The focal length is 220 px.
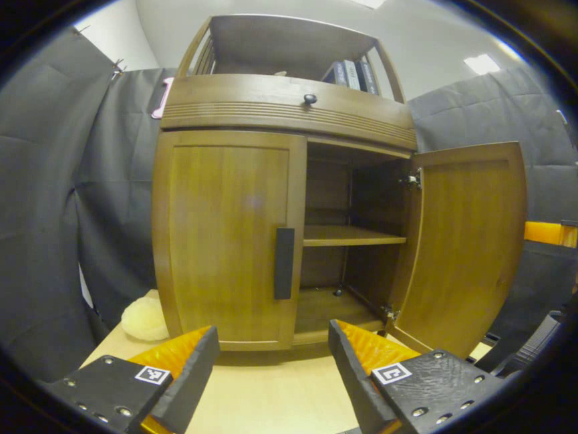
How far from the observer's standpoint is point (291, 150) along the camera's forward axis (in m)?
0.39

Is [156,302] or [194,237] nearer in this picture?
[194,237]

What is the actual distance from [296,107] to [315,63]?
0.62m

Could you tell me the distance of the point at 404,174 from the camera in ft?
1.60

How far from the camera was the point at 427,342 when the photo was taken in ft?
1.08

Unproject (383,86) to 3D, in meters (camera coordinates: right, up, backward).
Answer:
(0.353, 0.529, -0.577)

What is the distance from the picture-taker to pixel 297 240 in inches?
15.96

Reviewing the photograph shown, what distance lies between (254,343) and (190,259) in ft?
0.90

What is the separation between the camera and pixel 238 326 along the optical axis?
0.40 m

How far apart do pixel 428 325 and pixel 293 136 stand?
1.801 feet

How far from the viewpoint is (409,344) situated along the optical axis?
1.245 ft

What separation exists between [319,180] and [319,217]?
16.0 centimetres

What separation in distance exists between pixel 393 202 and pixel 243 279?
451 millimetres

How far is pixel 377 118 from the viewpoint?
0.42 meters

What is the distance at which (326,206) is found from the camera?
83.2 cm

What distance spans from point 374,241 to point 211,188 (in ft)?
1.23

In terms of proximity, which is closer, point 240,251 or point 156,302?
point 240,251

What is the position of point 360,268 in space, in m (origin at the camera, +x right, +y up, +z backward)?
(0.266, -0.212, -0.736)

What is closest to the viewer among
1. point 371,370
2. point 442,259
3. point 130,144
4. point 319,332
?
point 371,370

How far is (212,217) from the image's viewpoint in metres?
0.37

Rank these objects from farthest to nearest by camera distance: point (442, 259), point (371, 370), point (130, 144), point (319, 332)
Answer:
point (130, 144) > point (319, 332) > point (442, 259) > point (371, 370)

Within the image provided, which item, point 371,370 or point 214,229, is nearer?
point 371,370

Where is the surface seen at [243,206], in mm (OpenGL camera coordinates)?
(-82, 21, -379)
